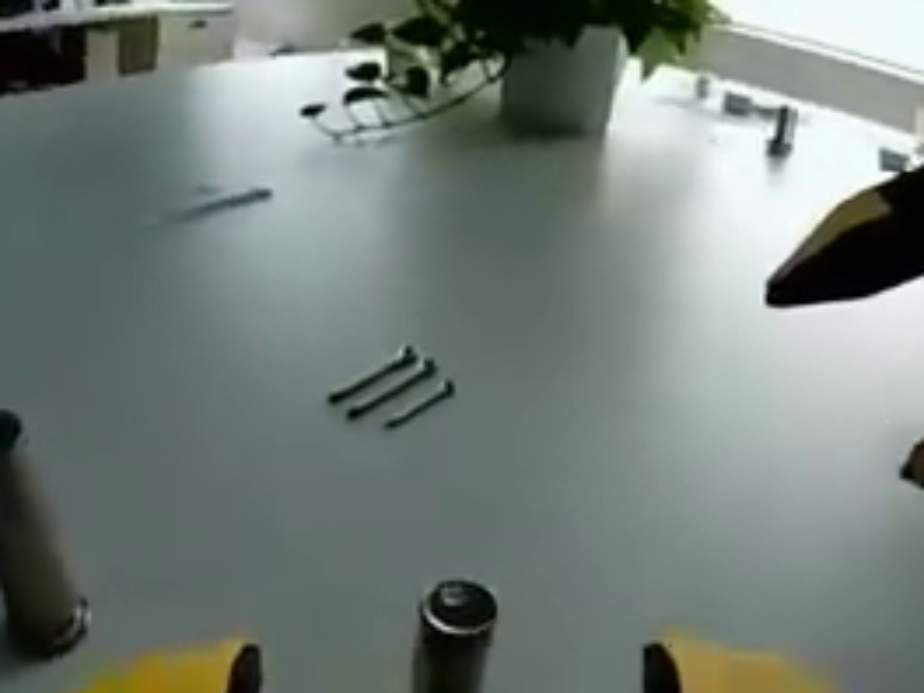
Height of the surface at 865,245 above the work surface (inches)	4.2
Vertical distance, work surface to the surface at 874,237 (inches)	4.4
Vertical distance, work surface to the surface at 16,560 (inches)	1.3
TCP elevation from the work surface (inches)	2.3
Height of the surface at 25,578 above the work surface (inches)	1.1
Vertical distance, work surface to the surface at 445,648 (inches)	2.3
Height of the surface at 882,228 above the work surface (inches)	4.5
